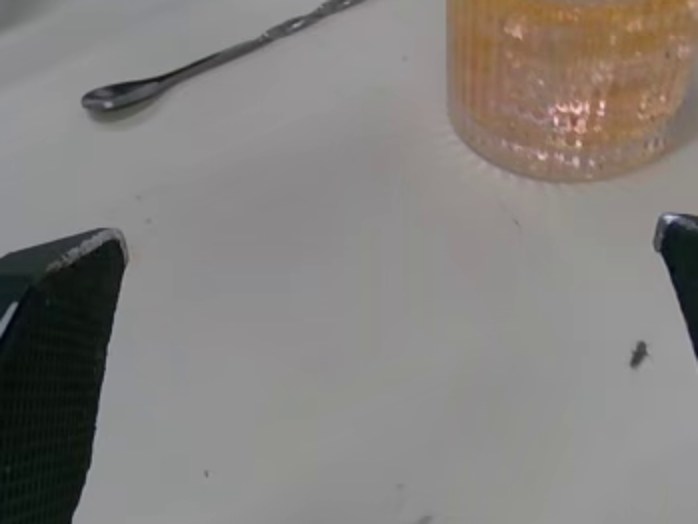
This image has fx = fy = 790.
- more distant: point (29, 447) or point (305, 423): point (305, 423)
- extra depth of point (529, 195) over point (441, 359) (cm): 3
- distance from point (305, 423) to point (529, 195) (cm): 9
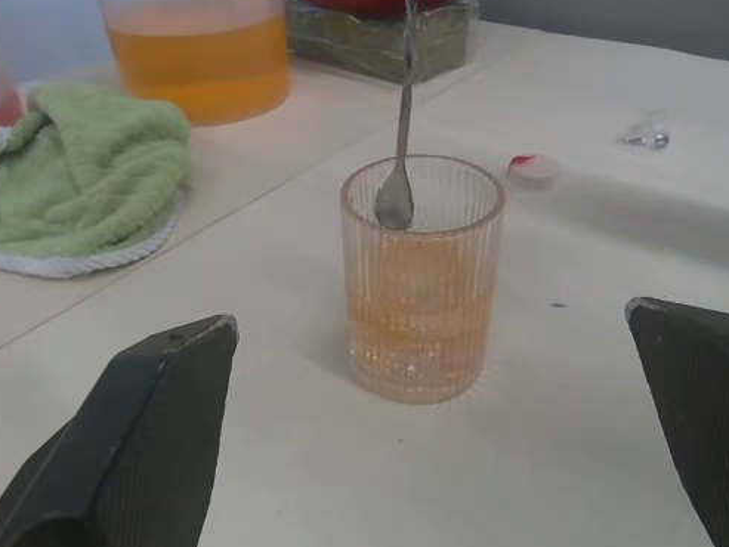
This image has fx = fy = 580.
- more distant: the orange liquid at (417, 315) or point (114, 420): orange liquid at (417, 315)
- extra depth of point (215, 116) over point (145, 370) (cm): 45
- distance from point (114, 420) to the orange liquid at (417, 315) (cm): 18
